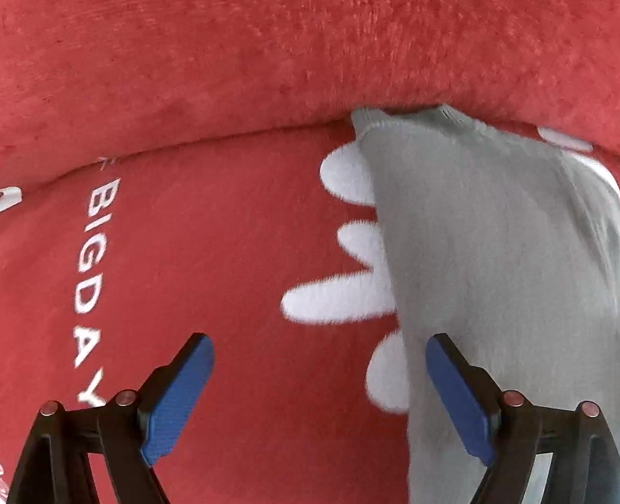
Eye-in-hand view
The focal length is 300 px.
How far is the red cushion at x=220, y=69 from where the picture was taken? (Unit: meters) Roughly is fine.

Roughly 0.13 meters.

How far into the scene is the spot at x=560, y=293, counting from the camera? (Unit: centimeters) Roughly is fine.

About 13 centimeters.

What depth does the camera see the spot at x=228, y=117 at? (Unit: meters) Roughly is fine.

Maybe 0.17 meters.

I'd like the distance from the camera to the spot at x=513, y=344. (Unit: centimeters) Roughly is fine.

About 12 centimeters.

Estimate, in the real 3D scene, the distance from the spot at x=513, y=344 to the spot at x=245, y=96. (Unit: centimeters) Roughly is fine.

19 centimeters

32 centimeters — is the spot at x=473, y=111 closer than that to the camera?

yes

